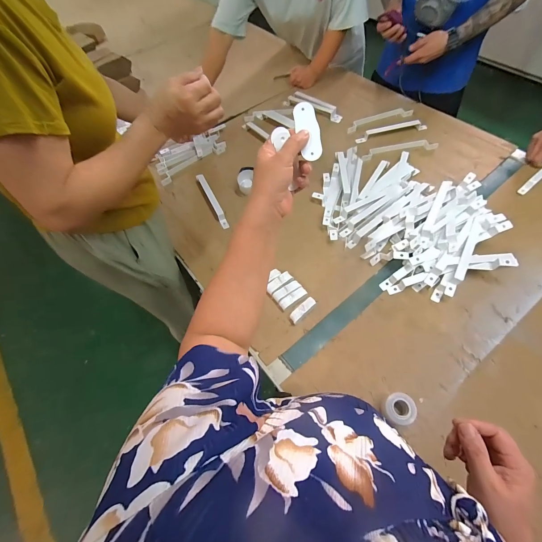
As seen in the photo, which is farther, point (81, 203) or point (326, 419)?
point (81, 203)

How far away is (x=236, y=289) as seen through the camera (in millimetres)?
349

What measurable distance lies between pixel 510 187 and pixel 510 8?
55.9 centimetres

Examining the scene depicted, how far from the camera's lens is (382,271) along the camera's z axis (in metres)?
0.756

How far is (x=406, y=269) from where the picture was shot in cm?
72.2

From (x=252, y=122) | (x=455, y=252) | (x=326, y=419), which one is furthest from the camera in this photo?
(x=252, y=122)

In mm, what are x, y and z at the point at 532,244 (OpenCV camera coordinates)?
(717, -73, 764)

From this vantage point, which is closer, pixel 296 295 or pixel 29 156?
pixel 29 156

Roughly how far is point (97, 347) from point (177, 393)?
67.17 inches

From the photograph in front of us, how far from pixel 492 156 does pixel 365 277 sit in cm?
65.4

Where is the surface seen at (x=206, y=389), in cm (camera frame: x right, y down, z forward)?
(-5.1, 9.4, 22.2)

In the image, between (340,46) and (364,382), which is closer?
(364,382)

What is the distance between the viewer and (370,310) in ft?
2.308

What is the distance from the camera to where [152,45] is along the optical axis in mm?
1726

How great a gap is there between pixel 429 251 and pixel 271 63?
123.6cm

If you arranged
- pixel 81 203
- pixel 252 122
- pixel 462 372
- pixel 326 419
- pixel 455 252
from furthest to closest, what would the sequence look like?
pixel 252 122 → pixel 455 252 → pixel 462 372 → pixel 81 203 → pixel 326 419

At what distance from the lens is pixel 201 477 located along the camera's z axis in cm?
14.1

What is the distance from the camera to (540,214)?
80.2cm

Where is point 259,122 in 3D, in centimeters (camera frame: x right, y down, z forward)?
(-4.7, -59.5, 111.7)

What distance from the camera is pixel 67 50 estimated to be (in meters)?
0.426

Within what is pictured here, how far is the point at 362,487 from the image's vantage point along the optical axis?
0.590 feet

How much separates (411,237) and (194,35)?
5.962 feet

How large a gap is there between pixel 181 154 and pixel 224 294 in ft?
2.882
